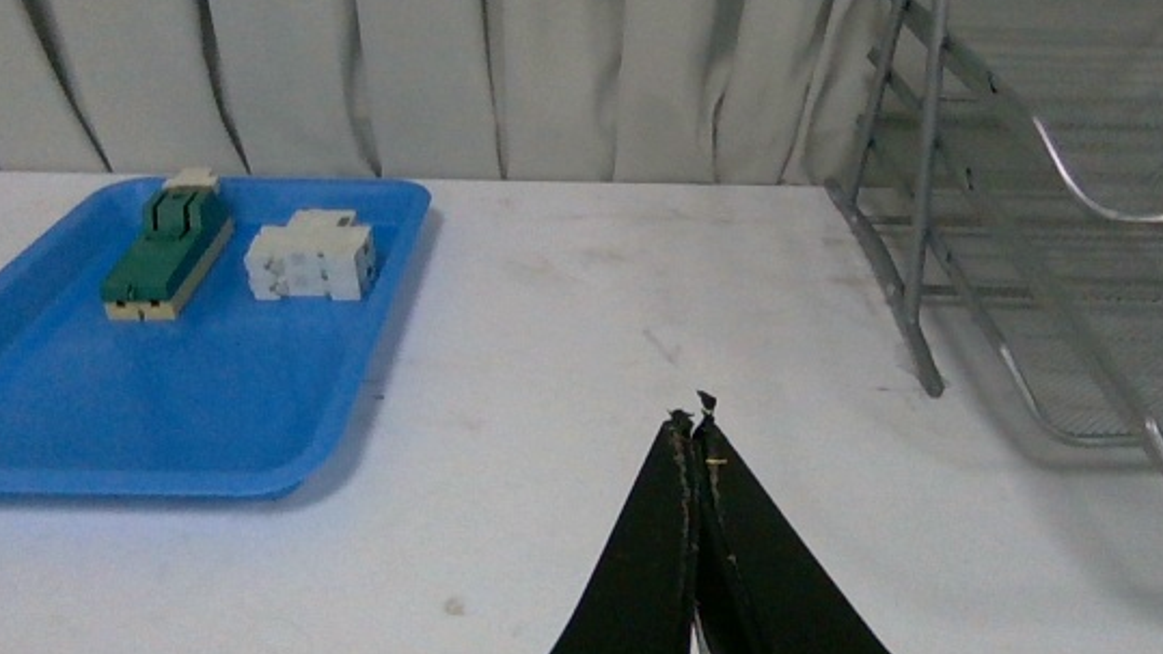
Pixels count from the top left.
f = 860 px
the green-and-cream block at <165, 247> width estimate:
5.2 cm
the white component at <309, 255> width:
8.3 cm
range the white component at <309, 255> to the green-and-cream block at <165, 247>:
10.4 cm
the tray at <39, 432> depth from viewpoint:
47.1 cm
